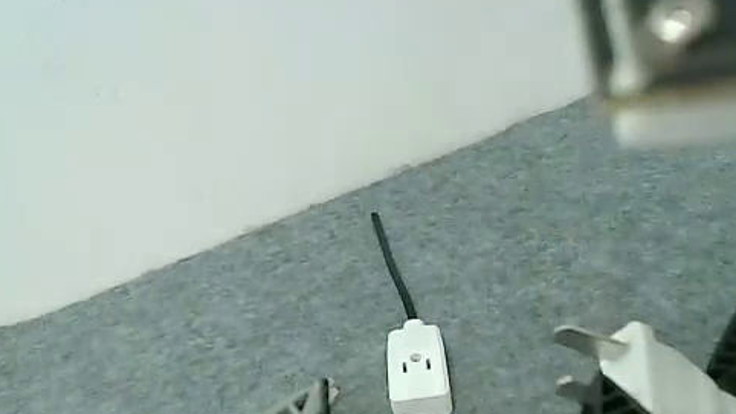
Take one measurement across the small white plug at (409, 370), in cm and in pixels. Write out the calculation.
True size ≈ 2.9 cm
Edge pixels: (389, 373), (446, 365)
Size in the image = sqrt((446 - 389)^2 + (373 - 365)^2) = 58 px
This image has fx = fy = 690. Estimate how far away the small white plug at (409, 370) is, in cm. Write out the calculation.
Distance = focal length * true size / size in the image = 690 * 2.9 / 58 = 34.5 cm
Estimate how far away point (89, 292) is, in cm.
47.0
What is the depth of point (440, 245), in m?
0.447
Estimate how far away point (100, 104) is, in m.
0.411
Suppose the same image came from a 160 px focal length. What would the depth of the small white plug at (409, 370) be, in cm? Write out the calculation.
Distance = focal length * true size / size in the image = 160 * 2.9 / 58 = 8.0 cm
